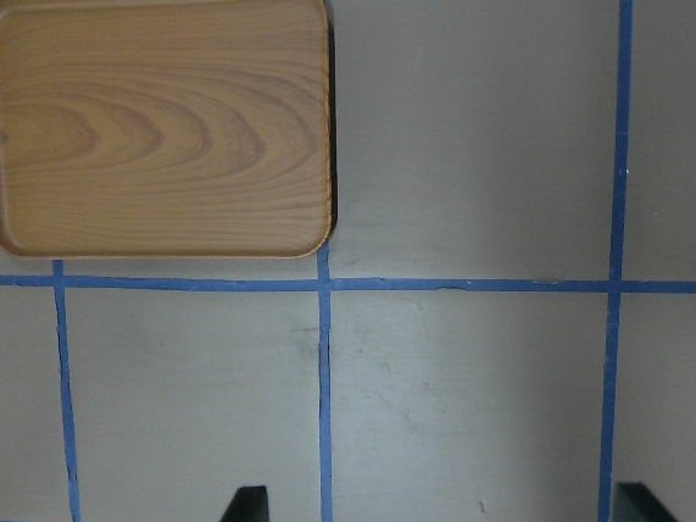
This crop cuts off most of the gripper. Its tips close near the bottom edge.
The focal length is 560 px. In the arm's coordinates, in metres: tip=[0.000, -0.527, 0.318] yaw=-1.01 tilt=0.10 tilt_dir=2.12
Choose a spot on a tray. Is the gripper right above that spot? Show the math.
Tray: at (166, 125)
Going straight down, the gripper lands at: (447, 322)
Error right in the picture ≈ -0.237 m
Error up in the picture ≈ 0.169 m
Picture right, in the arm's axes = (cos(yaw), sin(yaw)) = (cos(-1.01), sin(-1.01)) = (0.532, -0.847)
Picture up, in the arm's axes = (-sin(yaw), cos(yaw)) = (0.847, 0.532)
Move = error right × picture right + error up × picture up = -0.237 × (0.532, -0.847) + 0.169 × (0.847, 0.532) = (0.017, 0.291) m
New position = tip + move = (0.000, -0.527) + (0.017, 0.291) = (0.017, -0.236) m
Distance to move = √(0.017² + 0.291²) = 0.291 m
Lined up (within 0.02 m)? 0.291 ≥ 0.02, so no
